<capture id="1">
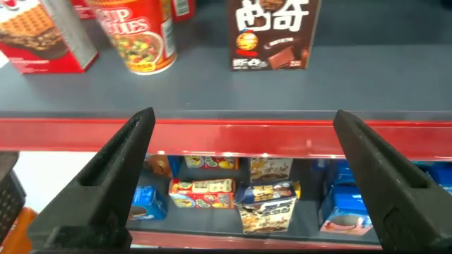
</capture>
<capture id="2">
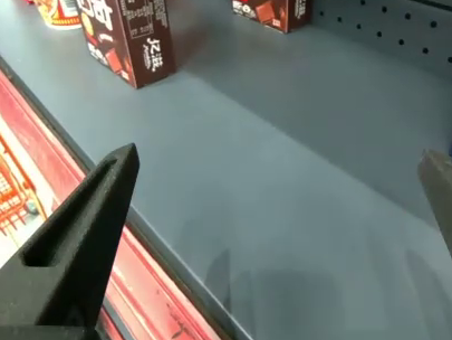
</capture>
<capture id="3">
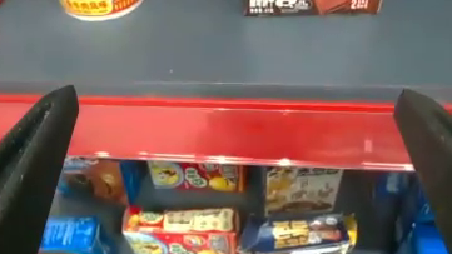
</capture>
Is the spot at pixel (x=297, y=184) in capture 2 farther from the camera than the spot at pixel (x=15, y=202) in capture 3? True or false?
true

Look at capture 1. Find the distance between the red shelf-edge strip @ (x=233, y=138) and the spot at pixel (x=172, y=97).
approximately 0.076 m

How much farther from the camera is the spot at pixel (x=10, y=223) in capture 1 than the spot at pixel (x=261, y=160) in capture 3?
0.052 m

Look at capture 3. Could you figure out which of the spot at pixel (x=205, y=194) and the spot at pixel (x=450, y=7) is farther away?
the spot at pixel (x=205, y=194)

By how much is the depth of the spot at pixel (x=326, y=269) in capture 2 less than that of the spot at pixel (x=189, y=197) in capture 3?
0.396 m

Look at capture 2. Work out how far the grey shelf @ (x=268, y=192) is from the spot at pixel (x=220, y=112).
approximately 0.089 m

